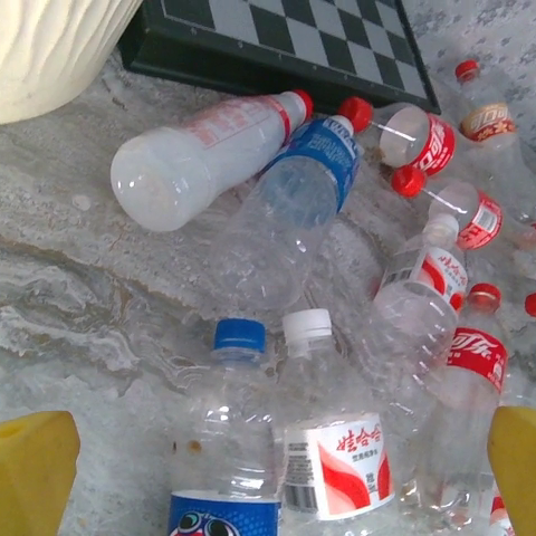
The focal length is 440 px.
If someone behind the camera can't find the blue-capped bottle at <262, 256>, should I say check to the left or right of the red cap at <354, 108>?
Left.
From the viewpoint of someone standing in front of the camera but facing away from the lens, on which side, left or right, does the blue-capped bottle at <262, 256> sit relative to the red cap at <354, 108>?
Left.
